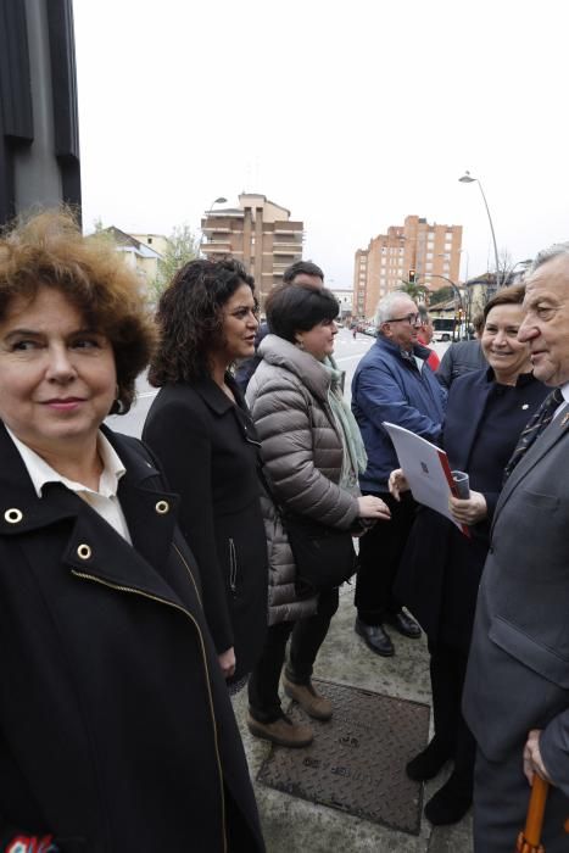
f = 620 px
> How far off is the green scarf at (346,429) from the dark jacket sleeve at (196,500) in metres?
0.71 metres
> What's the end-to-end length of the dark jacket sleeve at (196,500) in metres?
0.60 metres
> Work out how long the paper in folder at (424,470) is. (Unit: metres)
0.37 metres
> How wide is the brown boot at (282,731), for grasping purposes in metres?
0.10 metres
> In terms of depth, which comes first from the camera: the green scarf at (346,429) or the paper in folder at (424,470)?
the paper in folder
